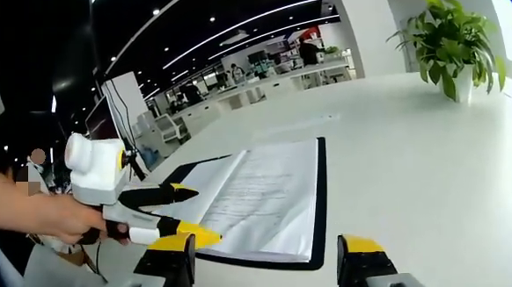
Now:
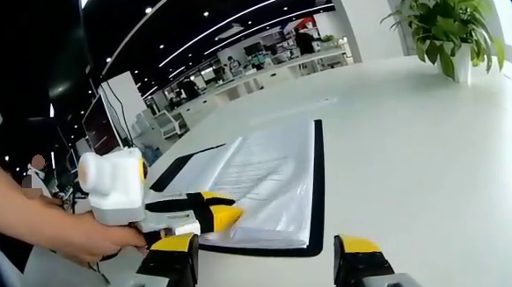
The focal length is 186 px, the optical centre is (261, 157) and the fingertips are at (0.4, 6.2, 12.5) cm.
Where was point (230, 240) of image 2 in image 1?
[236, 252]
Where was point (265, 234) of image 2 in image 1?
[269, 248]
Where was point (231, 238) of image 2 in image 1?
[236, 250]
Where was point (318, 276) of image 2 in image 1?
out of view
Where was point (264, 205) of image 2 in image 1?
[268, 220]
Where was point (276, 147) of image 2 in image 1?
[280, 163]
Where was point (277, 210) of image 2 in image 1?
[280, 226]
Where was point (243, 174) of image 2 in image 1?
[247, 186]
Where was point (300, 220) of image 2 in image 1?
[303, 236]
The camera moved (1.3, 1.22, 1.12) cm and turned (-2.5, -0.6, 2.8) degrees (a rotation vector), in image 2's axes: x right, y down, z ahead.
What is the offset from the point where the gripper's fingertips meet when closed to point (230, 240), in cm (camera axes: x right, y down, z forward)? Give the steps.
Match in image 1: (236, 252)
Lens distortion: significant, but it mostly cancels in the depth
Without the rotation = (236, 252) rotated by (2.5, 0.6, -2.8) degrees = (243, 243)
Shift in x = 243 − 230 = 13 px
Pixels from centre = 243 − 261 = -18 px
Depth = (focal length × move right − pixels from centre × move ahead) / shift = (186 × 1.3 − (-18) × 1.12) / 13 = (241.8 − (-20.16)) / 13 = 261.96 / 13 = 20.2 cm
Right of the camera ≈ -3.6 cm
Down from the camera ≈ 9.8 cm
Offset = (right, down, depth) − fingertips = (-3.6, 9.8, 20.2) − (0.4, 6.2, 12.5) = (-4.0, 3.6, 7.7) cm
Between the fingers? no
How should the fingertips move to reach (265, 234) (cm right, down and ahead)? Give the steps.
Match in image 1: (269, 248)
Lens distortion: too large to triangulate
Depth ≈ 18.5 cm
Right of the camera ≈ 0.4 cm
Down from the camera ≈ 8.2 cm
Offset = (right, down, depth) − fingertips = (0.4, 8.2, 18.5) − (0.4, 6.2, 12.5) = (0.0, 2.0, 6.0) cm
Between the fingers? no
